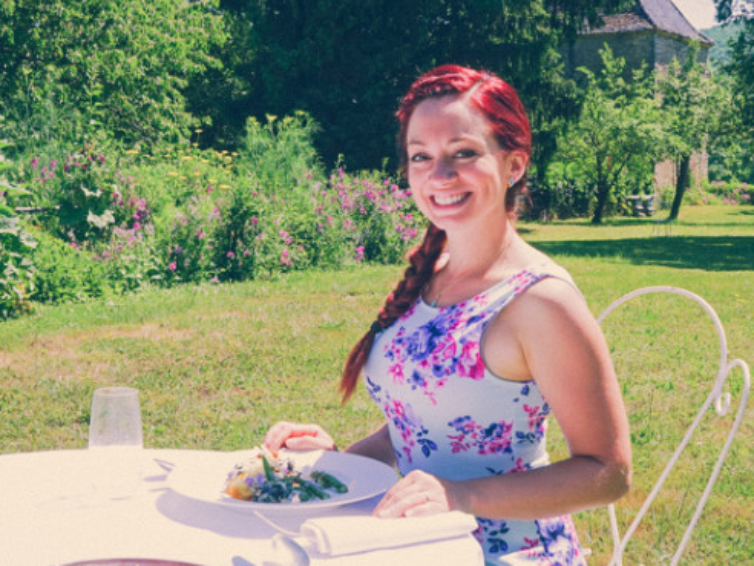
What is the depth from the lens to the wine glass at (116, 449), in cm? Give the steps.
Opposite edges: (114, 386), (120, 498)
True size parallel to the image plane ≈ 23.5 cm
Size in pixels = √((120 - 114)² + (498 - 386)²) = 112 px
Focal length ≈ 910 px
Depth = focal length · true size / size in pixels = 910 · 23.5 / 112 = 190.9 cm
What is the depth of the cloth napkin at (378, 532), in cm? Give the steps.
Opposite edges: (299, 541), (475, 518)
True size parallel to the image plane ≈ 30.9 cm
Size in pixels = √((475 - 299)² + (541 - 518)²) = 177 px
Depth = focal length · true size / size in pixels = 910 · 30.9 / 177 = 158.9 cm
